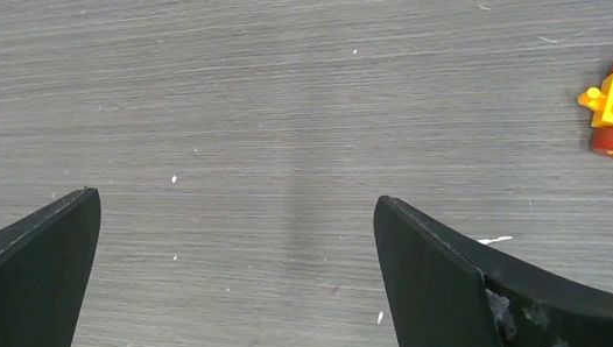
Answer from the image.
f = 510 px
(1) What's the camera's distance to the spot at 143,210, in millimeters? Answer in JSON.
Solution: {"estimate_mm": 398}
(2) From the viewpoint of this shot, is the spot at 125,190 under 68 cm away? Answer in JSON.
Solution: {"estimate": true}
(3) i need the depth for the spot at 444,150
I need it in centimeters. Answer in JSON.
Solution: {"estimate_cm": 36.9}
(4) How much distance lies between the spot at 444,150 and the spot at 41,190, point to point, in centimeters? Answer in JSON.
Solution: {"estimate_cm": 33.2}
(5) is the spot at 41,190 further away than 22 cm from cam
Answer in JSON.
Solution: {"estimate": true}
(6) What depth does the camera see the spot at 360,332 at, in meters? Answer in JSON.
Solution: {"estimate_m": 0.362}
